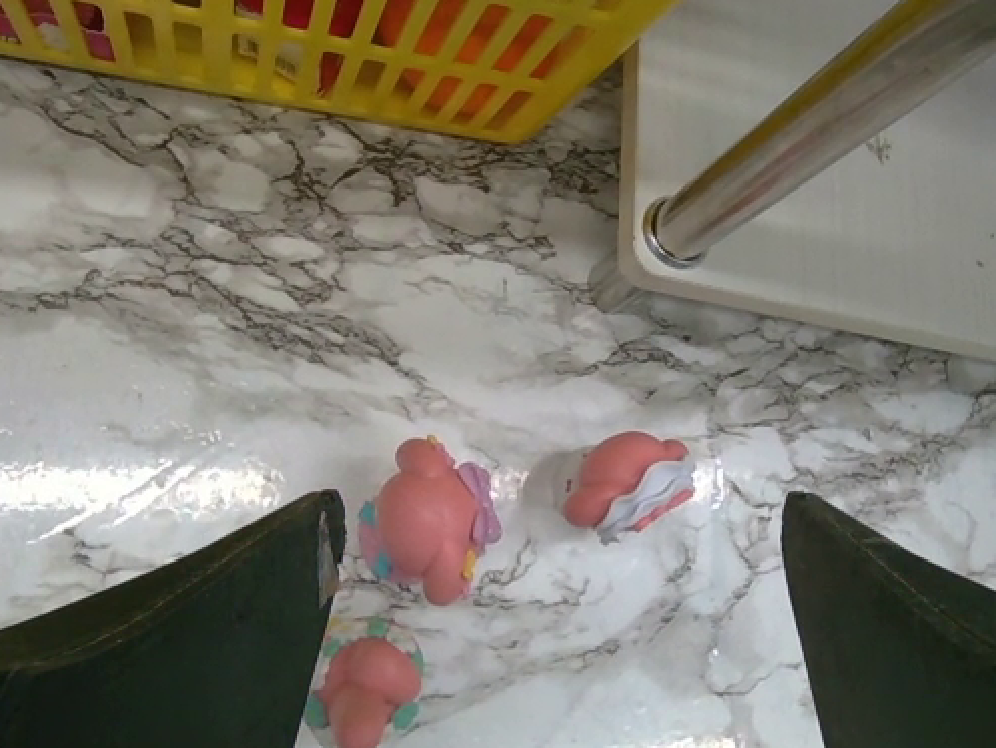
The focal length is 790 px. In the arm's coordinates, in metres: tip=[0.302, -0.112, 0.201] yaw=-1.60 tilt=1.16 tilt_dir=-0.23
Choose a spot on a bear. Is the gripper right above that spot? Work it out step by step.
Bear: pixel (427, 520)
Going straight down, the gripper lands at: (415, 555)
Error right in the picture ~ 0.003 m
Error up in the picture ~ 0.011 m
Picture right, in the arm's axes = (cos(yaw), sin(yaw)) = (cos(-1.60), sin(-1.60)) = (-0.029, -1.000)
Picture up, in the arm's axes = (-sin(yaw), cos(yaw)) = (1.000, -0.029)
Move = error right * picture right + error up * picture up = 0.003 * (-0.029, -1.000) + 0.011 * (1.000, -0.029) = (0.011, -0.003) m
Target = tip + move = (0.302, -0.112) + (0.011, -0.003) = (0.313, -0.115) m
Distance to move = sqrt(0.011**2 + (-0.003)**2) = 0.011 m
Lined up (within 0.02 m)? 0.011 < 0.02, so yes
